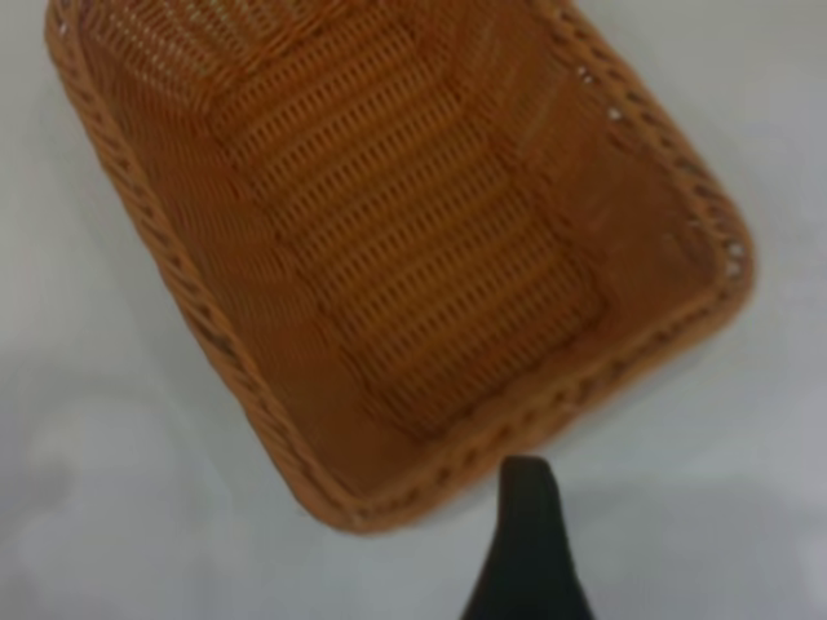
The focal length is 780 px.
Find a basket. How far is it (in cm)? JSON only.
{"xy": [169, 258], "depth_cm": 32.0}
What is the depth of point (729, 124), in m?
0.398
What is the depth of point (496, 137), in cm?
39.9
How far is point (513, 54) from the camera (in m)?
0.365
